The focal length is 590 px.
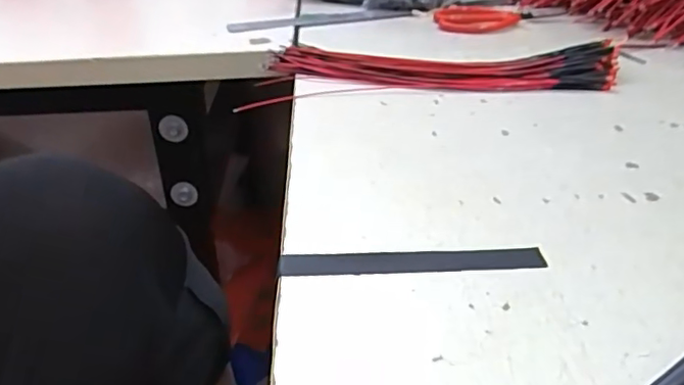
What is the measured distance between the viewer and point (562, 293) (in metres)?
0.244

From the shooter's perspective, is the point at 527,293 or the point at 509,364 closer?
the point at 509,364

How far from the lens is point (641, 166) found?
0.338m

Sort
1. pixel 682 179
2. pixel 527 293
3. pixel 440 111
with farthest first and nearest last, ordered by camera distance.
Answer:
pixel 440 111 → pixel 682 179 → pixel 527 293

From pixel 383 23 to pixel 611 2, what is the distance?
0.723ft

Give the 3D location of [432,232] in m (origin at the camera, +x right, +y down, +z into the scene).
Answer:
(0.043, 0.019, 0.284)

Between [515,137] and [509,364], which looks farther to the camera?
[515,137]

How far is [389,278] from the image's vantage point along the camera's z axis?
251mm

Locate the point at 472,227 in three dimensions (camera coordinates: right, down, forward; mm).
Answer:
(63, 17, 290)

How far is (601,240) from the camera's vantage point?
0.277m

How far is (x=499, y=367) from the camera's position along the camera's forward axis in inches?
8.23

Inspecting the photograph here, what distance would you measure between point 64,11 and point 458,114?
0.680m

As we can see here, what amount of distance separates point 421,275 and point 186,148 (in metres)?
0.446

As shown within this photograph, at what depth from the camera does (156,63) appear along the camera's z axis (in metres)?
0.536

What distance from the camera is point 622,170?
0.335 metres

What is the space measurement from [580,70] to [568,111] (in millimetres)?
61

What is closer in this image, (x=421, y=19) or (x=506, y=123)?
(x=506, y=123)

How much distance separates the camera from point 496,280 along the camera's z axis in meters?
0.252

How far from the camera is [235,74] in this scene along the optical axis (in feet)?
1.783

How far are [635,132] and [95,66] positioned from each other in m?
0.448

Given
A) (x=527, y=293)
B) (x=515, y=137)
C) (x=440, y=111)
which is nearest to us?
(x=527, y=293)

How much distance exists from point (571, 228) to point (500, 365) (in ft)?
0.337

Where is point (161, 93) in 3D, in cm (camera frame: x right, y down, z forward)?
(-17.7, -9.7, 57.0)
